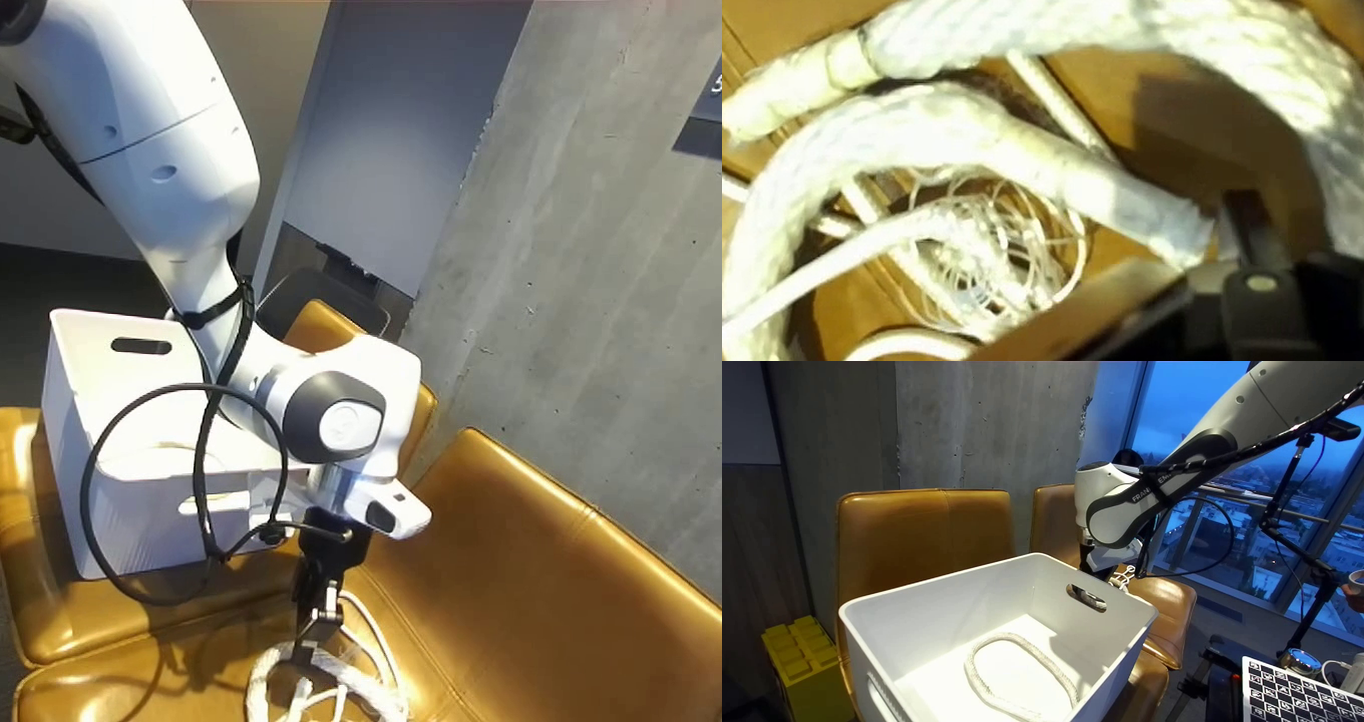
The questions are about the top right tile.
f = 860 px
**Question:** Does the camera see pixel 1064,85 from a shorter distance than pixel 908,356? True or false?
**Answer:** True.

**Question:** Does pixel 1179,66 lie beyond 10 cm of the camera? True or false?
**Answer:** True.

**Question:** Guess how far pixel 1043,2 is from the lens. (Unit: cm) Tell me briefly.
**Answer:** I'd estimate 18.7 cm.

**Question:** checking depth order, pixel 1302,187 or pixel 1112,332 nearer the camera? Tell me briefly.
**Answer:** pixel 1112,332

**Question:** What distance is pixel 1072,148 from the camera at (cm)? Tell me briefly.
**Answer:** I'd say 20.3 cm.

**Question:** Estimate how far pixel 1043,2 lies from pixel 1064,85 in the physical scene. (Unit: cm) Tell me briefly.
**Answer:** About 2.6 cm.

